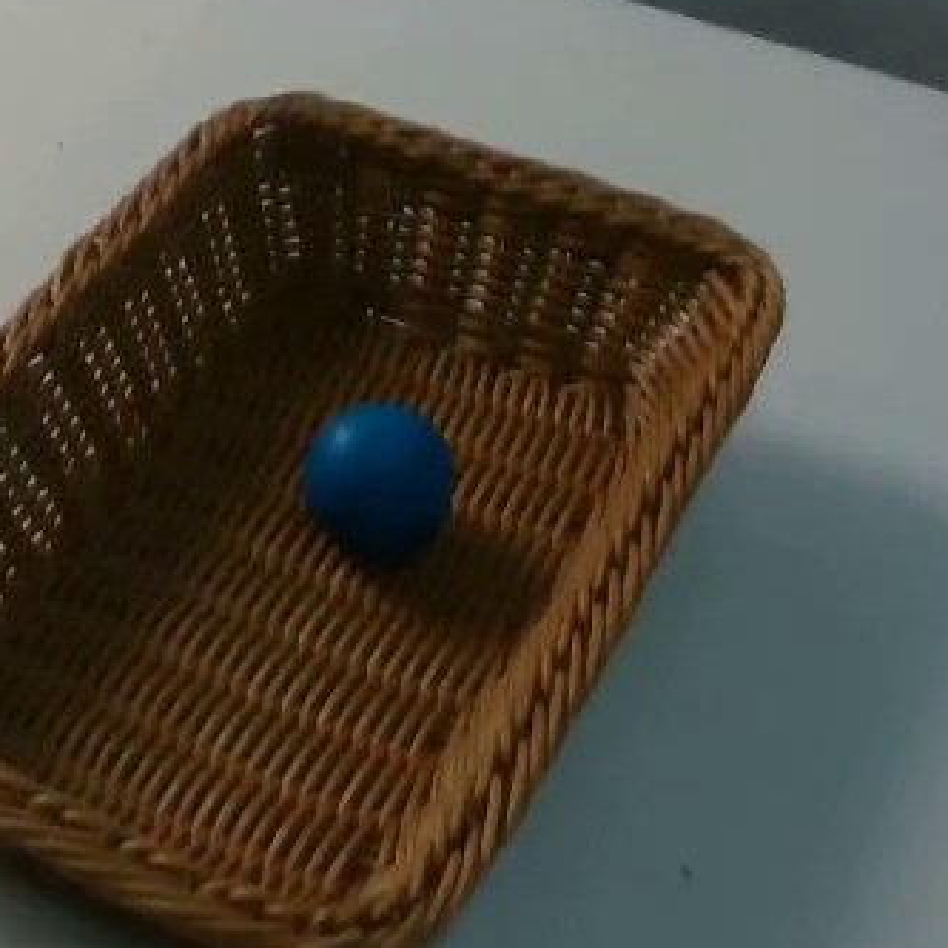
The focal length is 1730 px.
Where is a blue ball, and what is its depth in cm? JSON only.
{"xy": [380, 465], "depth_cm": 50.5}
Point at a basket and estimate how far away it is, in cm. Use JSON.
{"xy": [69, 622], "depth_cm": 51.6}
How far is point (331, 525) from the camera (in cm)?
51.8
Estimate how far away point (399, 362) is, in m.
0.59
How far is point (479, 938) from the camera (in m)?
0.46
